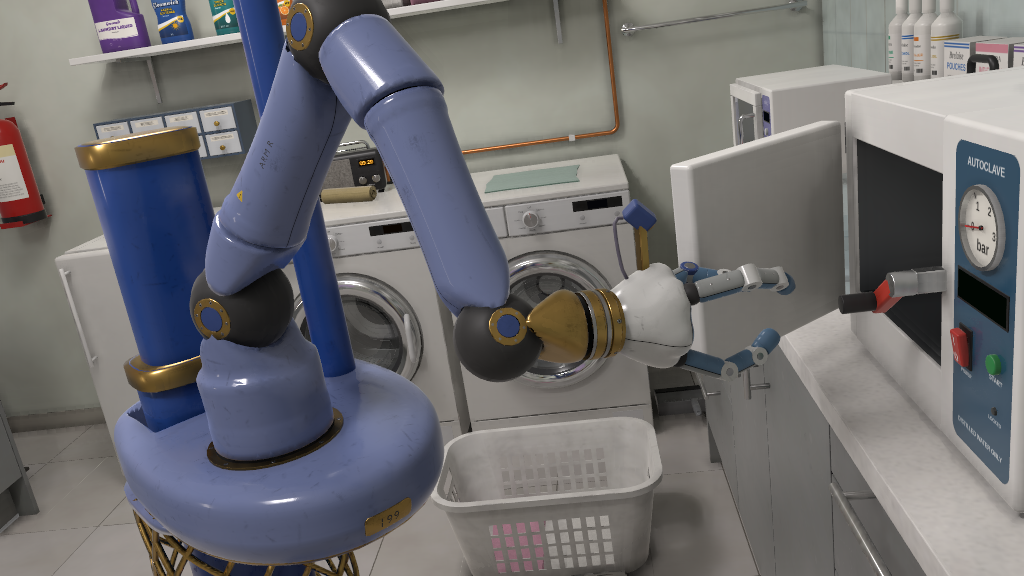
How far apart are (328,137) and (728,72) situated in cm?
240.1

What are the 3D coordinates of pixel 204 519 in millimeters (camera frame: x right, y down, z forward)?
(-331, 249, 893)

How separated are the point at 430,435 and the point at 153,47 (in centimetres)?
233.0

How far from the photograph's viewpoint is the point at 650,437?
2168 mm

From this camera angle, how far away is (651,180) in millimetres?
3056

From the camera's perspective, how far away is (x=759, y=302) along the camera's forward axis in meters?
0.888

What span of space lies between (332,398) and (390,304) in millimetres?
1559

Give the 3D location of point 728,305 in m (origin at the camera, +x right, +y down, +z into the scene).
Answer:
(0.224, 0.018, 0.858)

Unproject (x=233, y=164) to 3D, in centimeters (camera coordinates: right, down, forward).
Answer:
(-105.7, -46.9, 314.5)

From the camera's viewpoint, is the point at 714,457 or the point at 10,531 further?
the point at 10,531

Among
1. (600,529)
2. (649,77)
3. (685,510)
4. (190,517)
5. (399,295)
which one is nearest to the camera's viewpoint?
(190,517)

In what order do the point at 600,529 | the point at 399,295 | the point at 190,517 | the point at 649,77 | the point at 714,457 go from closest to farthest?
the point at 190,517
the point at 600,529
the point at 714,457
the point at 399,295
the point at 649,77

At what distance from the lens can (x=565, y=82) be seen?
2.970 meters

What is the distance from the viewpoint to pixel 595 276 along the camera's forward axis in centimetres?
254.0

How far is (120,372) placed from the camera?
2.782 metres

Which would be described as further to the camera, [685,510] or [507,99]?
[507,99]

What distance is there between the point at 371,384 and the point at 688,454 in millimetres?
1701

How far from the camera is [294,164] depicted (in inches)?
31.74

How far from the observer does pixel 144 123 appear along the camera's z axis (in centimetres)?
294.5

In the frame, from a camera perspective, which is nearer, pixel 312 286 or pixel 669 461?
pixel 312 286

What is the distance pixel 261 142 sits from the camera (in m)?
0.806

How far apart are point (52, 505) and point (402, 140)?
2795mm

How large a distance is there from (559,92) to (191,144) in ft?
6.827
